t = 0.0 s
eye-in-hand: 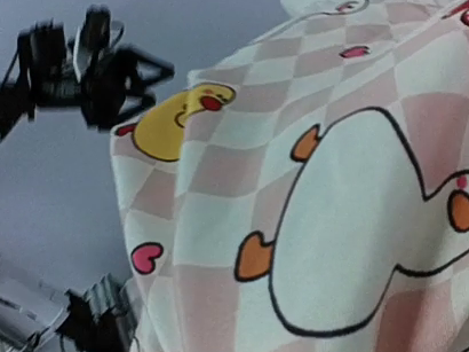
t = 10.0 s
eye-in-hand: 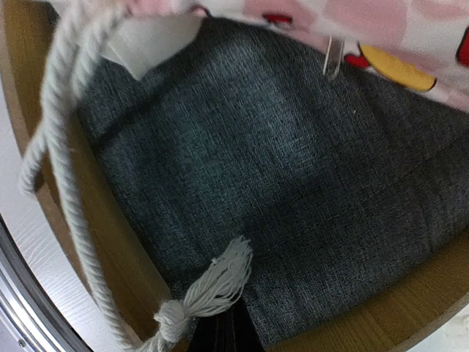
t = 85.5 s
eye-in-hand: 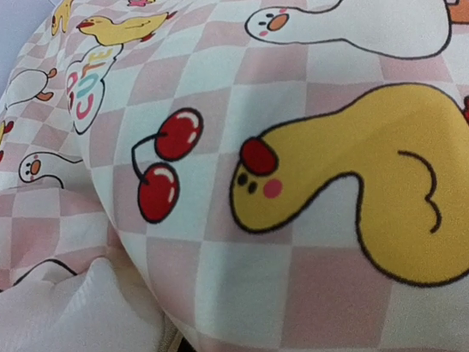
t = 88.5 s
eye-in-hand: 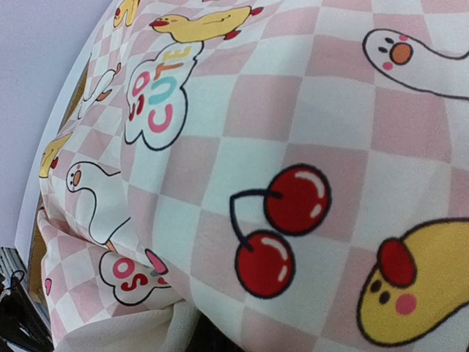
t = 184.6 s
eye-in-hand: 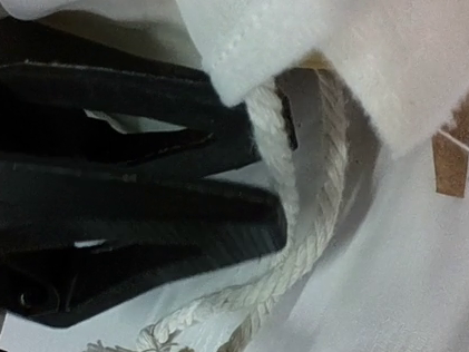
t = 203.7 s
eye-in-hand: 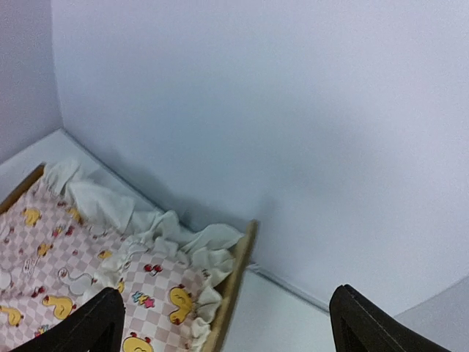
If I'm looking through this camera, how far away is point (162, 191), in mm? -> Measured from the camera, point (162, 191) is 604 mm away.
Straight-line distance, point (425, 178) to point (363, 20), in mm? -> The distance from point (425, 178) to point (363, 20) is 227 mm.
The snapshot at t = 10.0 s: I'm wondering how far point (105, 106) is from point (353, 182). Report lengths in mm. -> Measured in 3D, the distance from point (353, 182) to point (105, 106) is 119 mm.
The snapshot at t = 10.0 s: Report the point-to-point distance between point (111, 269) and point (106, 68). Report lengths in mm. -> Between point (111, 269) and point (106, 68), the distance is 91 mm.
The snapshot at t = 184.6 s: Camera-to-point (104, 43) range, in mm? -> Measured from the camera, point (104, 43) is 84 mm away.
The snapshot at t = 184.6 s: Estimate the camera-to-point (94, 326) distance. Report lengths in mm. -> Point (94, 326) lies at roughly 162 mm from the camera.
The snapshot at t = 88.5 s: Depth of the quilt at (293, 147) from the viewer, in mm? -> Along the camera's viewing axis, the quilt at (293, 147) is 52 mm out.
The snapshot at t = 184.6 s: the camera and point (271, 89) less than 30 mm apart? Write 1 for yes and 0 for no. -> 0
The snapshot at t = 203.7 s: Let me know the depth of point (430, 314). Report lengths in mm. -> The estimated depth of point (430, 314) from the camera is 334 mm.
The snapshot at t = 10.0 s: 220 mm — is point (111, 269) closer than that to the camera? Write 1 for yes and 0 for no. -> 1
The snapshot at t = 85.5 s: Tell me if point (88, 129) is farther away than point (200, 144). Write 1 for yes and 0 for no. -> 1
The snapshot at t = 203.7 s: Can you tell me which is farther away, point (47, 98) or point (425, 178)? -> Out of point (47, 98) and point (425, 178), the one further from the camera is point (47, 98).
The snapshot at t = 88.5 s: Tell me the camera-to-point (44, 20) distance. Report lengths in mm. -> Measured from the camera, point (44, 20) is 402 mm away.
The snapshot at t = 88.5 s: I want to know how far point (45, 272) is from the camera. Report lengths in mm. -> Point (45, 272) is at a depth of 107 mm.
